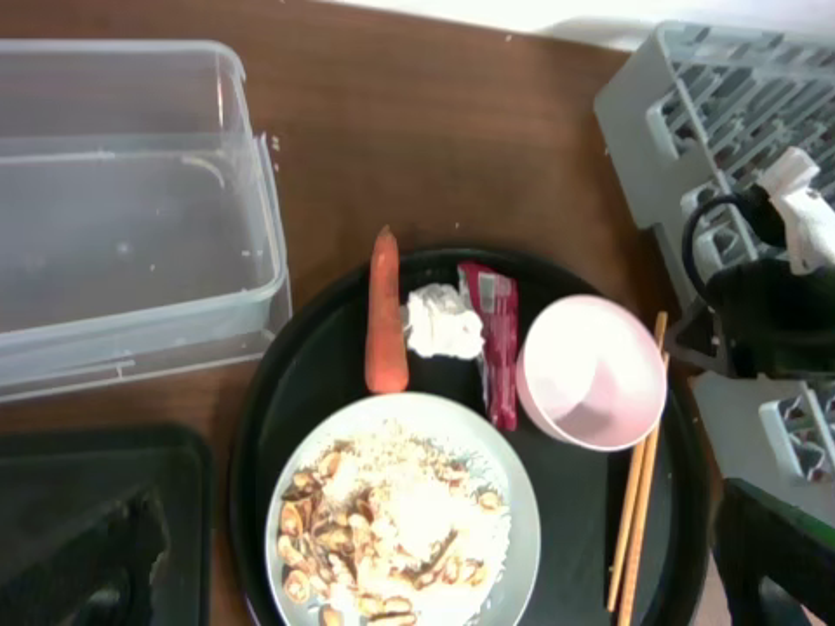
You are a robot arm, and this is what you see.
Figure out the distance from the fingertips to the plate near [432, 418]. Answer in a sentence. The fingertips are 12.6in from the plate near [432, 418].
Figure out the distance from the fingertips to the red snack wrapper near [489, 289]. Answer in a sentence. The fingertips are 14.9in from the red snack wrapper.
Figure out the distance from the fingertips to the chopstick near [641, 475]. Answer in a sentence. The fingertips are 15.4in from the chopstick near [641, 475].
